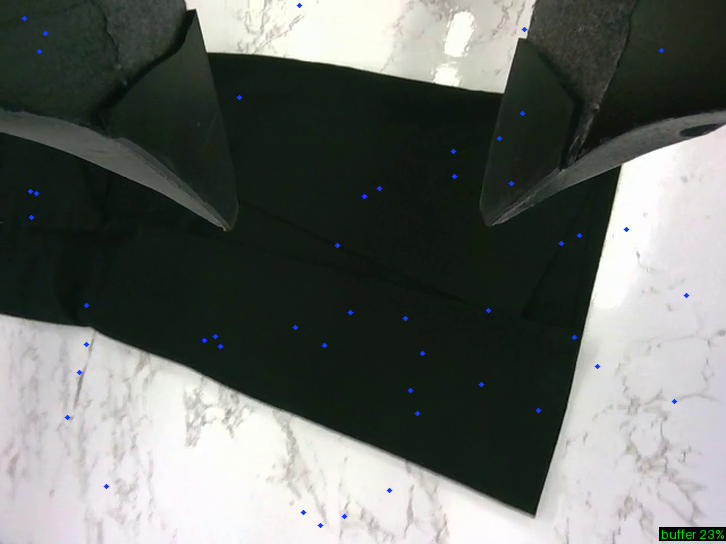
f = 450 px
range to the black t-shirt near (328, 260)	14 inches
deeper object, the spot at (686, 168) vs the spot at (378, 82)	the spot at (378, 82)
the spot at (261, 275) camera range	15 inches
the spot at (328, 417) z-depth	13 inches
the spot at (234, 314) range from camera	15 inches
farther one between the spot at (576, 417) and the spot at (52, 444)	the spot at (52, 444)
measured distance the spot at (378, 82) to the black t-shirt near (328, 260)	6 inches
